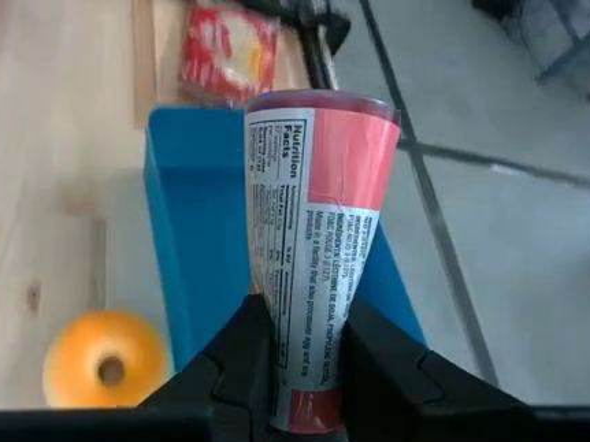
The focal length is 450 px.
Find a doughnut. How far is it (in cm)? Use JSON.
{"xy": [107, 360], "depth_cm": 29.2}
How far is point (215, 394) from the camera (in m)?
0.06
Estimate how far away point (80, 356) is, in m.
0.28
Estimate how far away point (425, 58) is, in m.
2.48
